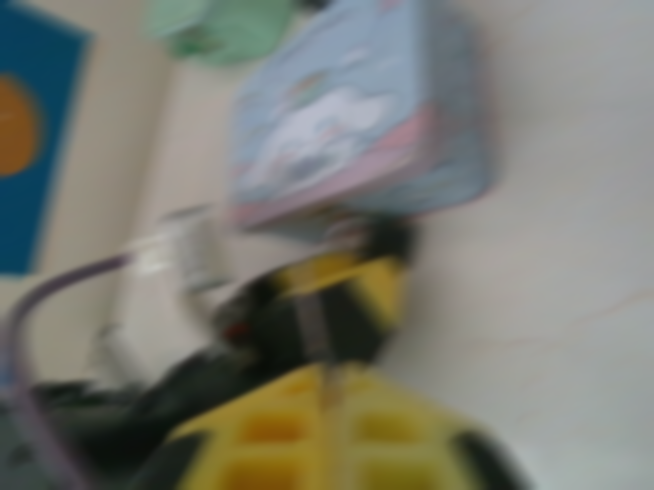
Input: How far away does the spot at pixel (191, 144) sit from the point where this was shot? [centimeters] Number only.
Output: 58.4
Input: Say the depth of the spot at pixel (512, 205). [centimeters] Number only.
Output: 21.9
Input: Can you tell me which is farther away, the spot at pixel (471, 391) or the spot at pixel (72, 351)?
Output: spot at pixel (72, 351)
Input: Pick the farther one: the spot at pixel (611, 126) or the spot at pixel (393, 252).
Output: spot at pixel (393, 252)
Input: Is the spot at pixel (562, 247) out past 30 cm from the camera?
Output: No
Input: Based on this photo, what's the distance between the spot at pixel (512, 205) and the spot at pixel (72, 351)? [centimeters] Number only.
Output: 79.1
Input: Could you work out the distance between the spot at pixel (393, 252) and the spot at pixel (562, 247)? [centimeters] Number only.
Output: 9.4
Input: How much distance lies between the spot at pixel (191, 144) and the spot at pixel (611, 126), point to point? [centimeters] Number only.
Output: 52.2
